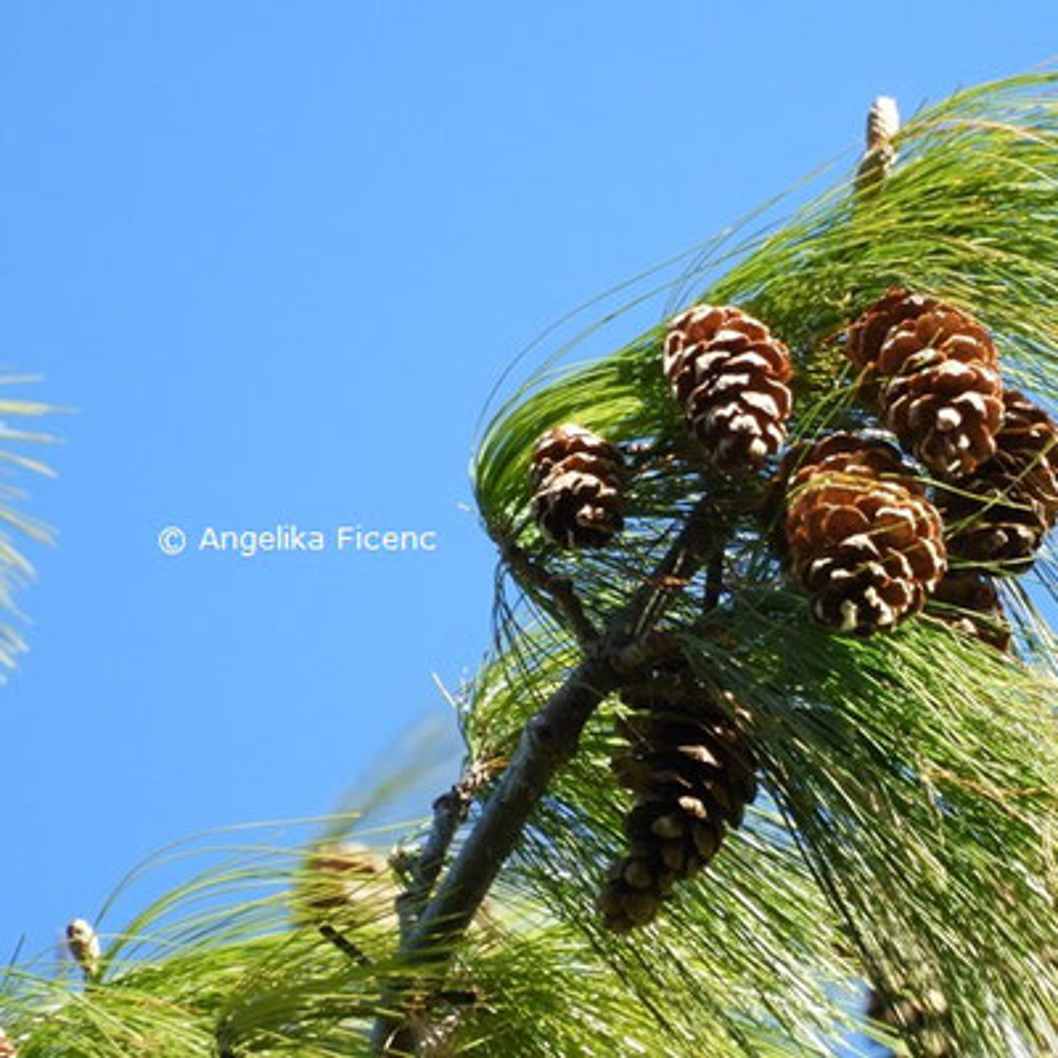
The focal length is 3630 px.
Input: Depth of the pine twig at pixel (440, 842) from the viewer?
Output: Approximately 1.49 m
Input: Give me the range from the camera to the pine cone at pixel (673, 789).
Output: Approximately 1.34 m
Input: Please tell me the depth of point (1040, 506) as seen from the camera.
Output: Approximately 1.35 m
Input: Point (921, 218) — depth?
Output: Approximately 1.43 m
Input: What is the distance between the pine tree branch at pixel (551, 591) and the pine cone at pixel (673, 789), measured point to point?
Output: Approximately 0.13 m
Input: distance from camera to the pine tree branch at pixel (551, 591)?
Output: Approximately 1.43 m
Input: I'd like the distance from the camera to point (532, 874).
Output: Approximately 1.45 m
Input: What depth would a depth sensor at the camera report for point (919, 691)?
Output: Approximately 1.31 m
